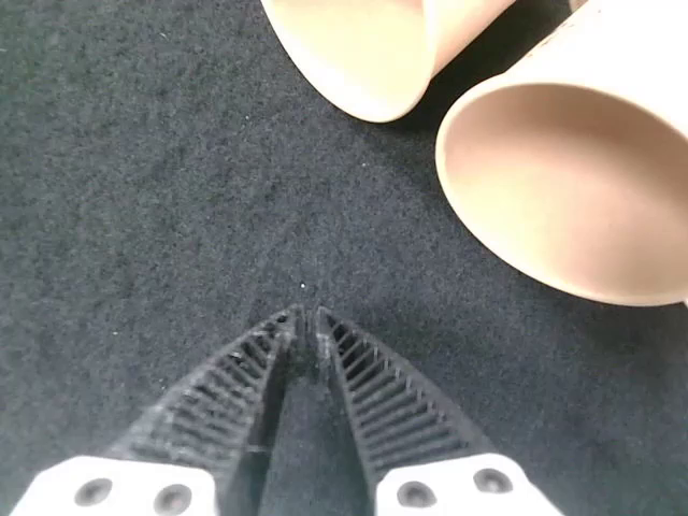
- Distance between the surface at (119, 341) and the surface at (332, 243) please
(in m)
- 0.070 m.
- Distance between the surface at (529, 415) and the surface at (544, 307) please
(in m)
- 0.034 m.
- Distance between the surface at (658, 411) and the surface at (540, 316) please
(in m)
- 0.046 m.
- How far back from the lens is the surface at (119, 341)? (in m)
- 0.145 m.
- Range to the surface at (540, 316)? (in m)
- 0.157 m.
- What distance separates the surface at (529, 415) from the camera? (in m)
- 0.149 m.
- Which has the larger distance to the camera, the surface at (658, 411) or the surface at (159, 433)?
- The surface at (658, 411).
